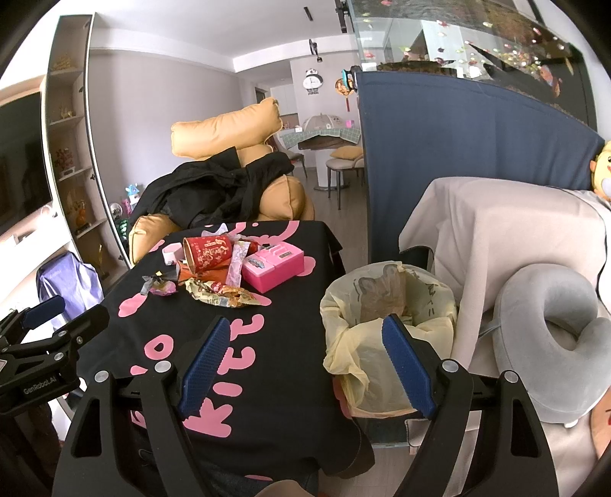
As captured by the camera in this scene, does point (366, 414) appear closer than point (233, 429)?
No

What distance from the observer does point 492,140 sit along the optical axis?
403 millimetres

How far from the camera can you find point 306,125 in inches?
105.82

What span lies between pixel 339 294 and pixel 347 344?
0.095 m

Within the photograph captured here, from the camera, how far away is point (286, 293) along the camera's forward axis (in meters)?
0.426

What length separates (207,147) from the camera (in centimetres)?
110.3

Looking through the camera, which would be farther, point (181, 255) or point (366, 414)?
point (181, 255)

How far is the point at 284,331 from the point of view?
0.346 metres

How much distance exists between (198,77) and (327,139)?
8.038 ft

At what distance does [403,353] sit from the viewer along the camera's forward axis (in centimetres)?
8.6

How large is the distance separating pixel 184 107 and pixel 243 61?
2026mm

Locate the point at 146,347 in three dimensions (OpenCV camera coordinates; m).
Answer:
(-0.266, 0.151, 0.309)

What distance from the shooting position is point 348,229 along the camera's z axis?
1953 millimetres

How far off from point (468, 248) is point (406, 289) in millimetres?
131

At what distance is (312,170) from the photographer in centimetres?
390.6

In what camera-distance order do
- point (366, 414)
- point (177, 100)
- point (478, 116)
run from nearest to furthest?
point (366, 414), point (478, 116), point (177, 100)

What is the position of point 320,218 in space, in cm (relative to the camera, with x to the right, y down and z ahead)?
(14.3, -36.3, 220.0)
